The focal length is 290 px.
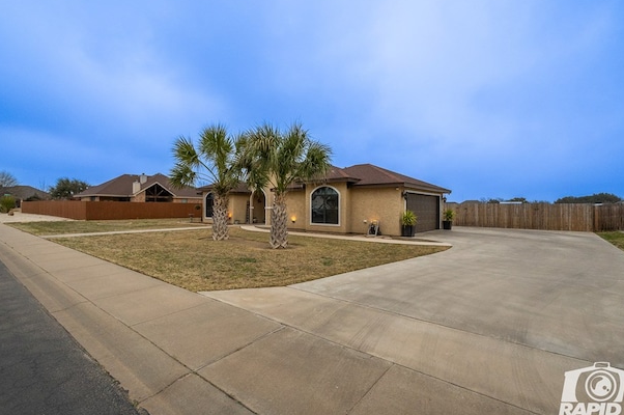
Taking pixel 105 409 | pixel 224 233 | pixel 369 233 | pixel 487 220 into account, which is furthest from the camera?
pixel 487 220

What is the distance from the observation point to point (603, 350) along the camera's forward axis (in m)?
3.25

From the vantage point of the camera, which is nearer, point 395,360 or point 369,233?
point 395,360

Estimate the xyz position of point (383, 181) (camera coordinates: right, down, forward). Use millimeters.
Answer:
(3844, -1436, 15480)

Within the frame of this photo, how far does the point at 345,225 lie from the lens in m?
16.4

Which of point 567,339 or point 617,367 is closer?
point 617,367

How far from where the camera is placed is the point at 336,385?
2.58m

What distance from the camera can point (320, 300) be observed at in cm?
484

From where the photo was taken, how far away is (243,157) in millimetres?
12036

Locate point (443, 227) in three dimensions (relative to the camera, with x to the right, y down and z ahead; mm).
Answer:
(9012, 1374, 19690)

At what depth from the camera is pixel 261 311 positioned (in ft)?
14.2

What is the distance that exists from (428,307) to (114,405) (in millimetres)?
4076

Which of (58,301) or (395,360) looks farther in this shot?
(58,301)

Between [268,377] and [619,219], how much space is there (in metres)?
24.9

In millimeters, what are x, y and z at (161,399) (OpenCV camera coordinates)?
(-1284, 1638, 2470)

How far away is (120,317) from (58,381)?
4.98 ft

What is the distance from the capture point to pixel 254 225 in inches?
896

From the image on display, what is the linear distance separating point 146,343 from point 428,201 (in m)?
18.0

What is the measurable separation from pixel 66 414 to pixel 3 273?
7374 millimetres

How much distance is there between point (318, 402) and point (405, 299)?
297cm

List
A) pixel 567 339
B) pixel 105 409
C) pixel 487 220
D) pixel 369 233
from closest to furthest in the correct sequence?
pixel 105 409 < pixel 567 339 < pixel 369 233 < pixel 487 220

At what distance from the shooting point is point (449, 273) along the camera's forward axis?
684cm

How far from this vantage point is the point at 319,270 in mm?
7207
